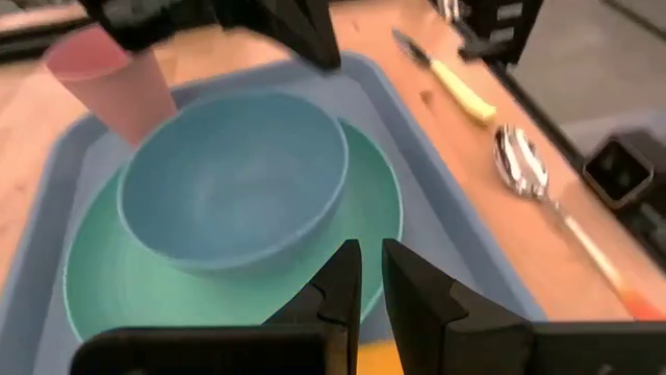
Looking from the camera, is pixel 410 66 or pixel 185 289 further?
pixel 410 66

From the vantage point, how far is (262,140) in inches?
10.67

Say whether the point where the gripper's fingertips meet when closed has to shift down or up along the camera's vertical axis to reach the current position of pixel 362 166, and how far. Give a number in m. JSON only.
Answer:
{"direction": "up", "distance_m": 0.041}

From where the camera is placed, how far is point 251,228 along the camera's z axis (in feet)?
0.889

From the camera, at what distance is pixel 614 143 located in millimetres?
260

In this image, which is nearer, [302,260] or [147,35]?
[147,35]

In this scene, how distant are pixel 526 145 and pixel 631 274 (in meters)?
0.124

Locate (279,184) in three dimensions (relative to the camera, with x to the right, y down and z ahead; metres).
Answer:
(-0.046, -0.005, 0.275)

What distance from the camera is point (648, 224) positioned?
0.806 feet

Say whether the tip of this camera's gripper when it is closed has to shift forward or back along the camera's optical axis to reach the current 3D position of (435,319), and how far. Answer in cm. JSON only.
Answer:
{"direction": "back", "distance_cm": 4.8}

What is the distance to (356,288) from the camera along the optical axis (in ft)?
0.243

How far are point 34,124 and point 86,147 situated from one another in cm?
11.9

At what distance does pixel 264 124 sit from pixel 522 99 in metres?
0.289

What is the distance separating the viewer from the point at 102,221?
27.6 centimetres

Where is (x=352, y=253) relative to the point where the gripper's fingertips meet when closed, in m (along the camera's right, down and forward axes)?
(-0.006, -0.002, -0.017)

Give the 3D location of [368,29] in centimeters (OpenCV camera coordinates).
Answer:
(4.8, -23.8, 49.3)

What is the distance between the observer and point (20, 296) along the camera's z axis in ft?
0.826

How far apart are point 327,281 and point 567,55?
245.2cm

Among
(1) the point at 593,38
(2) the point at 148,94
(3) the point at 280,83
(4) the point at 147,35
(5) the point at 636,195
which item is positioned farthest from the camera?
(1) the point at 593,38

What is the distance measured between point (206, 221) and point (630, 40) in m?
2.694

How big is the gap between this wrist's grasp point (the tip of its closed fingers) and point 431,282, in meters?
0.037

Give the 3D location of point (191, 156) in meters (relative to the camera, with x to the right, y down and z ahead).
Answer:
(-0.114, -0.028, 0.267)

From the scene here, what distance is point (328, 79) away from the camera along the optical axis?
417 mm

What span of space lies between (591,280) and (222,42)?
0.529m

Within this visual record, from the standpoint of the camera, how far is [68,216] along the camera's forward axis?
1.028 ft

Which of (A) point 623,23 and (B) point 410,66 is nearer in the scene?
(B) point 410,66

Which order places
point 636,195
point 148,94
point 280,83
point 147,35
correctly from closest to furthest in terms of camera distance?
point 147,35 < point 636,195 < point 148,94 < point 280,83
